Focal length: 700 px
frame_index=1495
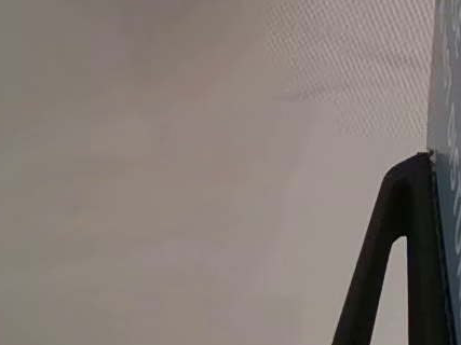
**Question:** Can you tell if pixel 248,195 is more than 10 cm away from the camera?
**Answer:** yes

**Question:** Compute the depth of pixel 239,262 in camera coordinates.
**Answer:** Its depth is about 30.2 cm.

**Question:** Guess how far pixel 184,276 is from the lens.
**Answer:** Its depth is about 32.7 cm.

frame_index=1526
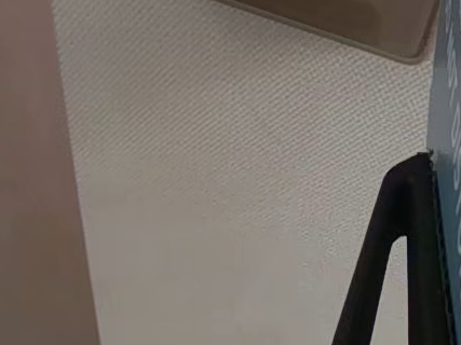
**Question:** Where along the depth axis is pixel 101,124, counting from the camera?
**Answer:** Around 25.3 cm.

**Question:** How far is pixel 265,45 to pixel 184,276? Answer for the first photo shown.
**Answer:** My estimate is 14.8 cm.

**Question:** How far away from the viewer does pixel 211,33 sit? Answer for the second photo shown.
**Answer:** 20.6 cm, roughly.

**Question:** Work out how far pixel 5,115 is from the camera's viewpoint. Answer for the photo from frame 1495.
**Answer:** Roughly 27.9 cm from the viewpoint.

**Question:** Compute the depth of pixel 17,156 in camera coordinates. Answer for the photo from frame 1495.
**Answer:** 29.8 cm.

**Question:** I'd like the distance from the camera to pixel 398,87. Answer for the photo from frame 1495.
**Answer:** Pixel 398,87 sits about 20.1 cm away.

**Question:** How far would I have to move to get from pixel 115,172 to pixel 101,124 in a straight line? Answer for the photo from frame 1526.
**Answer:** Close to 2.2 cm.

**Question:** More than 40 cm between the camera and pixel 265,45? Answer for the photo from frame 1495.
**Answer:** no

